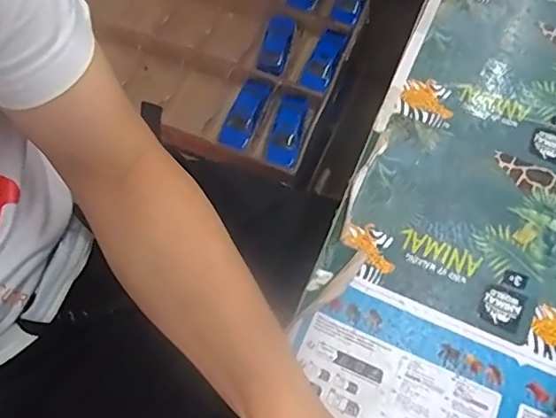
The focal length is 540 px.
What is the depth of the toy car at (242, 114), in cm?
86.3
